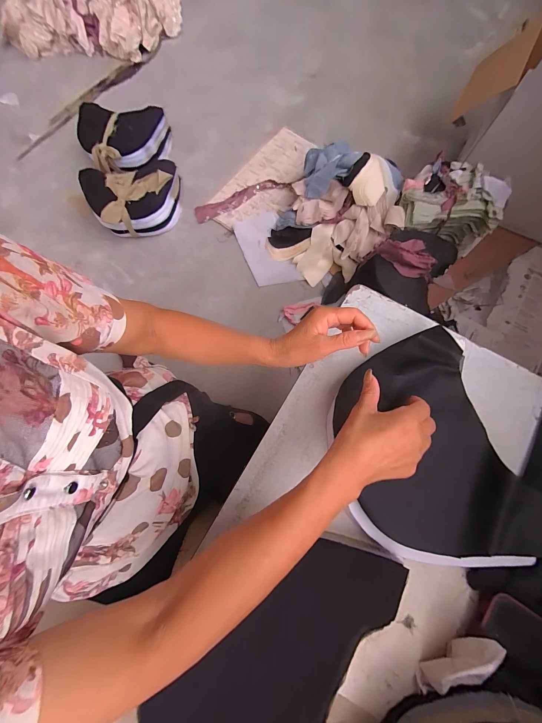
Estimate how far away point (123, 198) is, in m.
0.860
